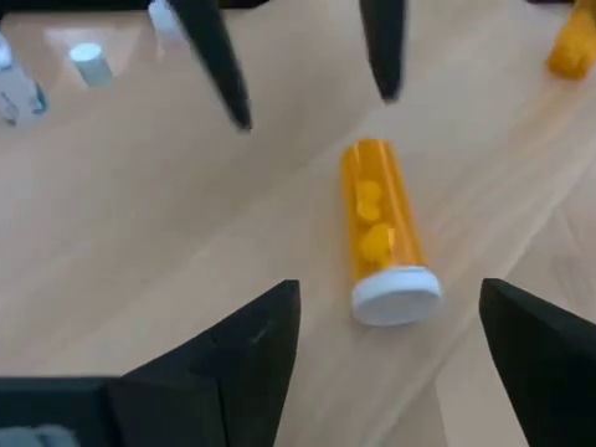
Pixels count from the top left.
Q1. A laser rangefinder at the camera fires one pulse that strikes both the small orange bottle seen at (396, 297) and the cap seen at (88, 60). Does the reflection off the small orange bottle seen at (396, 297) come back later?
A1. No.

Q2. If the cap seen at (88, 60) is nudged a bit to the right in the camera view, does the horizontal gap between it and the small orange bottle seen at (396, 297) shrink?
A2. Yes.

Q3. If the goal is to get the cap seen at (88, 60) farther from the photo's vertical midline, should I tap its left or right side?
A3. Right.

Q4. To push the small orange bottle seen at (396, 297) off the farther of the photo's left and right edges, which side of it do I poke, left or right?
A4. Right.

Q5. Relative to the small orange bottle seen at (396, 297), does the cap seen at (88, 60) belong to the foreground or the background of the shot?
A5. The background.

